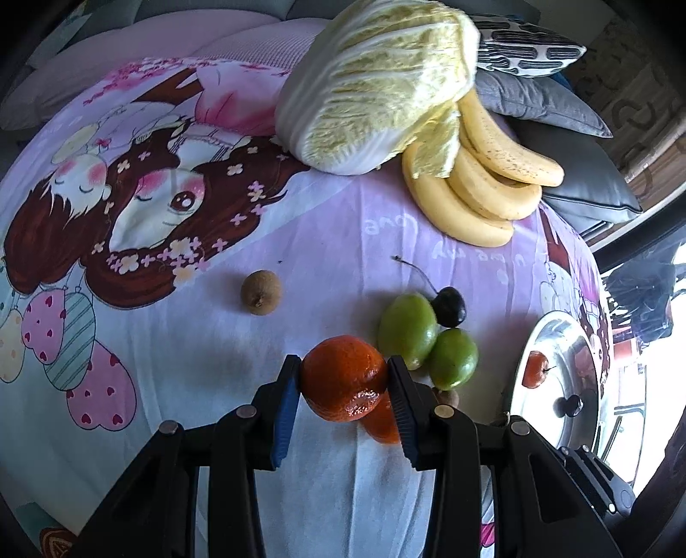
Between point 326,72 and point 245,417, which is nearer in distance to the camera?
point 245,417

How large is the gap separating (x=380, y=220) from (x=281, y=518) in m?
0.231

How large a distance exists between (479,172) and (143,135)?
12.31 inches

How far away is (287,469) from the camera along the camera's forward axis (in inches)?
5.18

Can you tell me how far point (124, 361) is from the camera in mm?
121

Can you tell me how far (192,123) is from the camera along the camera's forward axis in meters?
0.186

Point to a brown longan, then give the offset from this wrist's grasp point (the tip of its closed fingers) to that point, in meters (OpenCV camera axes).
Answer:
(261, 292), offset (-0.046, -0.036, 0.015)

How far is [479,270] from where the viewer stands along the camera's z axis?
0.232 m

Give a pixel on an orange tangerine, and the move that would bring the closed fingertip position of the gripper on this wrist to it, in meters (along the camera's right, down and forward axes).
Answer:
[338,369], offset (-0.001, -0.004, -0.026)

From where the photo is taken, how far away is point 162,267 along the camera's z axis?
0.148 meters

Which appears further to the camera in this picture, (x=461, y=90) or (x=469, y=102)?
(x=469, y=102)

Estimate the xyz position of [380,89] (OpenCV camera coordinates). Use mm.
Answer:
(22, -118, 115)

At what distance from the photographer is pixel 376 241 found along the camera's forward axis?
201 mm

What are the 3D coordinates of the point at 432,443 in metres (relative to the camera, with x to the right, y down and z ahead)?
(0.028, 0.046, 0.069)

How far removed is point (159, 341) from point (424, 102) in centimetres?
21.8

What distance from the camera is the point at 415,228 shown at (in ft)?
0.719

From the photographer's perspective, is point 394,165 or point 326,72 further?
point 394,165

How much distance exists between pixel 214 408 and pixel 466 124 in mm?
269

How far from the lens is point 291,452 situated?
0.136 meters
